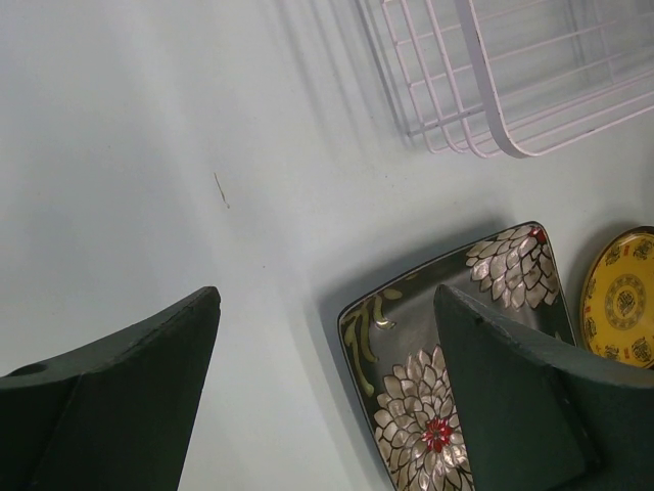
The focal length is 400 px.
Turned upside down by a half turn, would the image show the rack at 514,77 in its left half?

Yes.

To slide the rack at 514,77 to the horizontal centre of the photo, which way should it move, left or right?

Left.

